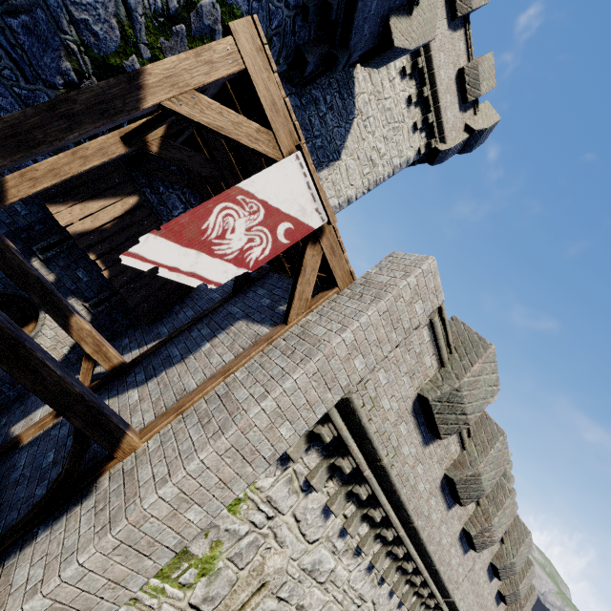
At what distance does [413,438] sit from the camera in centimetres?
625

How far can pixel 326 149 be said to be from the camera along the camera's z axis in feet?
35.9

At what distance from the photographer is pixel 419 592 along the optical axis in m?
8.86

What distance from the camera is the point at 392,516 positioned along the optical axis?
6.67m

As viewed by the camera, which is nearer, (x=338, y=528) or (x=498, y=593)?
(x=338, y=528)

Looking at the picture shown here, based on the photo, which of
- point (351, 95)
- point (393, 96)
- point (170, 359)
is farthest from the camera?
point (393, 96)

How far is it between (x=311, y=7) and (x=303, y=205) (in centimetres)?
556

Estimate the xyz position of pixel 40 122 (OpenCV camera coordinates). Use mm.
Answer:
(-2646, -1826, 3051)

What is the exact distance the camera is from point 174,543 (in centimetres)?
381

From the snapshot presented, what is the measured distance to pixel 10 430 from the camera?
651cm

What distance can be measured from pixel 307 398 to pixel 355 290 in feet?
6.72

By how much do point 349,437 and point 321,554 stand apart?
122 inches

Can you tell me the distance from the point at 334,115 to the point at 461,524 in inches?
535

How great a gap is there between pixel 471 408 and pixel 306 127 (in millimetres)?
9697

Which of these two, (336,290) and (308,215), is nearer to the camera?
(308,215)

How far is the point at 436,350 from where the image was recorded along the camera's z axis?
5.94 metres

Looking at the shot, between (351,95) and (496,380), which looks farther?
(351,95)

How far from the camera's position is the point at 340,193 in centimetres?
1170

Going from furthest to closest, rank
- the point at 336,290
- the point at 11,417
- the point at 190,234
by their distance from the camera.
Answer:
the point at 11,417 > the point at 336,290 > the point at 190,234

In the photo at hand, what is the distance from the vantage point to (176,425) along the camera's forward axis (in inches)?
173

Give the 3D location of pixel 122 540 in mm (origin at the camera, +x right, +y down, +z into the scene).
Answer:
(-2062, 2654, 3445)

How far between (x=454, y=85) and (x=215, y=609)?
60.0 ft

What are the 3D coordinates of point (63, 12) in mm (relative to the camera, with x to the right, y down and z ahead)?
(-3546, -4288, 4477)
